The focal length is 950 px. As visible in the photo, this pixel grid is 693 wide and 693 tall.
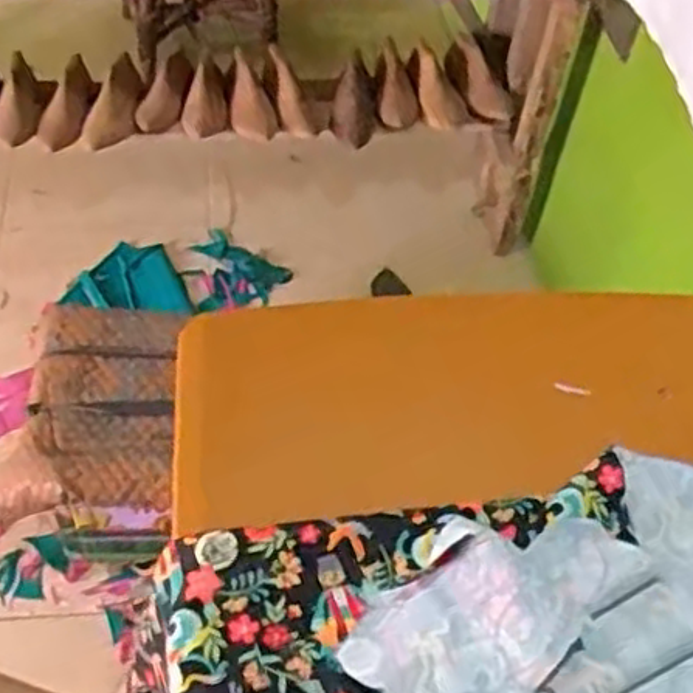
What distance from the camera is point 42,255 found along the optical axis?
1.704 m

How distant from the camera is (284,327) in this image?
2.524 feet

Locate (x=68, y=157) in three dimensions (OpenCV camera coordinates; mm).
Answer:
(-486, -331, 1649)

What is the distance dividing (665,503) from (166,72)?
1261mm

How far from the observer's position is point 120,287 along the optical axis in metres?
1.712

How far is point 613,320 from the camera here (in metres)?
0.772

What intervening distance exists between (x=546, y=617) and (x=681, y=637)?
100mm

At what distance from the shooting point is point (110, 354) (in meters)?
1.285

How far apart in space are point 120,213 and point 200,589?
4.167 ft

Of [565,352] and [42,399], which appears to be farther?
[42,399]

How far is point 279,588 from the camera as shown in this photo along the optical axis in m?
0.621

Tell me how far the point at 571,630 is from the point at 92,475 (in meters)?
0.722

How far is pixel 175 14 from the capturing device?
6.707ft

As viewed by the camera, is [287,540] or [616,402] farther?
[616,402]

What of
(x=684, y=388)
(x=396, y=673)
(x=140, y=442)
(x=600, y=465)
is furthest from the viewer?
(x=140, y=442)

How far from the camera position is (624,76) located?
4.689 ft

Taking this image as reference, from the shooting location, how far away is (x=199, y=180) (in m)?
1.749

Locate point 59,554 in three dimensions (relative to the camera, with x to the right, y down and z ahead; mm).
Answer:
(-420, 304, 1385)

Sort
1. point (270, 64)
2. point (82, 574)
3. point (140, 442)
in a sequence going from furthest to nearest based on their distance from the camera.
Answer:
point (270, 64) → point (82, 574) → point (140, 442)

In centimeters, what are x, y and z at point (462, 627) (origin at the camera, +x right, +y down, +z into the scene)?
(7.3, 17.6, 60.5)

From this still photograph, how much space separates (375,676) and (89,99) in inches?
56.08

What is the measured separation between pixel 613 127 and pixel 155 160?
0.780 m

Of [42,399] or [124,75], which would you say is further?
[124,75]
